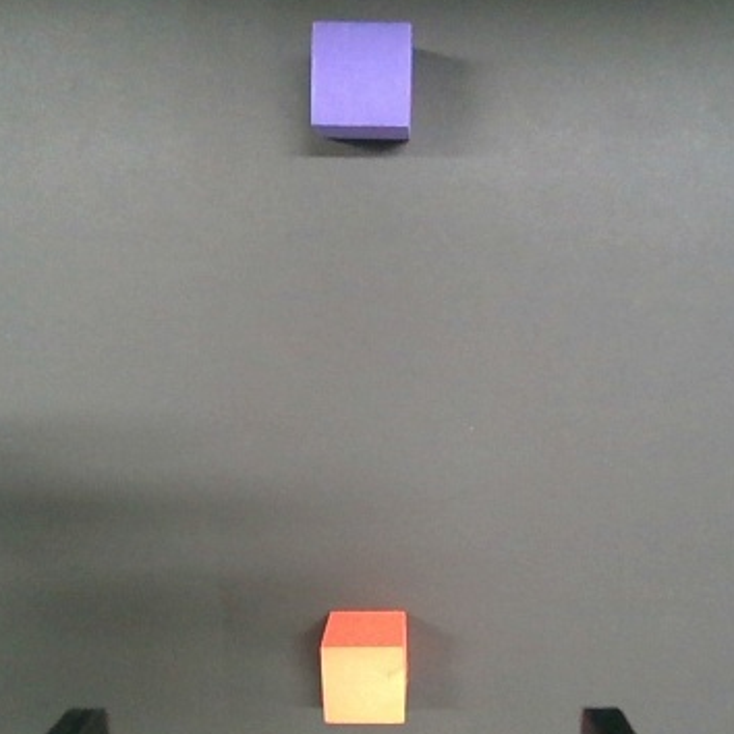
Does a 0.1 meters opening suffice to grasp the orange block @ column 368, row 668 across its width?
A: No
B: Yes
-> B
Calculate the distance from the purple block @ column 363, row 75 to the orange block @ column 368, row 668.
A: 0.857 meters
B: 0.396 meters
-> B
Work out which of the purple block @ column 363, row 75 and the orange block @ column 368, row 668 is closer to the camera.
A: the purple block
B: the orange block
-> A
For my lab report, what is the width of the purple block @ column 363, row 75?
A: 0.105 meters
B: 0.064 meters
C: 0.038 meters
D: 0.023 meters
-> B
